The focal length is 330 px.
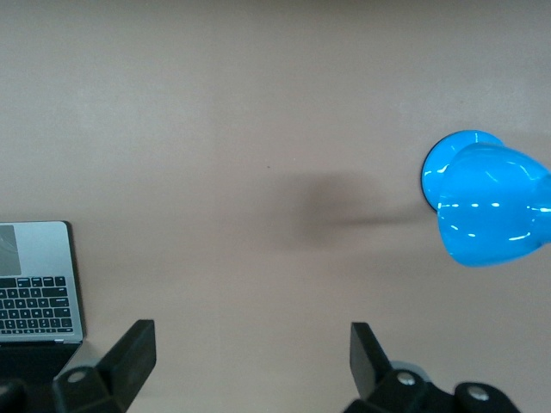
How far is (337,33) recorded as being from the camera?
491 millimetres

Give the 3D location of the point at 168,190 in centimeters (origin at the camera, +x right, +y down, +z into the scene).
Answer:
(-17.4, -2.7, 52.9)

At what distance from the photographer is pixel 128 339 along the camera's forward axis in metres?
0.129

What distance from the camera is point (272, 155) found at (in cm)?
52.0

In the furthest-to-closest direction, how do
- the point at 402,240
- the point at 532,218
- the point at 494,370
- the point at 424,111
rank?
the point at 494,370, the point at 402,240, the point at 424,111, the point at 532,218

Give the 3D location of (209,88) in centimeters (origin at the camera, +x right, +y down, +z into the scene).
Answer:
(-10.3, -18.2, 50.4)

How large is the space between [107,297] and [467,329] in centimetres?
61.8

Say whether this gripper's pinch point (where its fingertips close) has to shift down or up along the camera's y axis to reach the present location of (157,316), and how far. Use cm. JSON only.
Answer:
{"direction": "down", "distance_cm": 12.5}

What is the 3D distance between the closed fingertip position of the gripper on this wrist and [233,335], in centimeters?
44.0

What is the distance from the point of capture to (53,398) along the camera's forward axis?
96 millimetres

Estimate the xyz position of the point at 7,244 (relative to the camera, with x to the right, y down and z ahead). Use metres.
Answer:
(-0.436, 0.060, 0.532)

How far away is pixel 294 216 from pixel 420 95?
0.883 ft

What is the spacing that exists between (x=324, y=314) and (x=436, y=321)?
19.5cm

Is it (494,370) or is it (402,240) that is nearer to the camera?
(402,240)

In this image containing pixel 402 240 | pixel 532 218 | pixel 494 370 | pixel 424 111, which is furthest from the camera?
pixel 494 370

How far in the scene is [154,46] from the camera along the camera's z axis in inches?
19.44

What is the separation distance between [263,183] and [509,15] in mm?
441

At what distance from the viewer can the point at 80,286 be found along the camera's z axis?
1.817ft

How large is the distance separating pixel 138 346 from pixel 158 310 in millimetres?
470

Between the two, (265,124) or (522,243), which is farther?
(265,124)

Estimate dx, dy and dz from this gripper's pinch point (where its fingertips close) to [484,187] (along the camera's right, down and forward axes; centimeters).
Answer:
(19.1, -7.8, 12.4)

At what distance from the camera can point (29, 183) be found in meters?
0.526

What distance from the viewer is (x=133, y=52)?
495mm

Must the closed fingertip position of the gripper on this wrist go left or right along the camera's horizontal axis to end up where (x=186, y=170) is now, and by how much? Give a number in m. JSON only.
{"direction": "left", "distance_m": 0.133}

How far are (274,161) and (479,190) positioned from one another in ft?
0.987

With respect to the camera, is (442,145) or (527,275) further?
(527,275)

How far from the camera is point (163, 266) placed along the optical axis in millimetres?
549
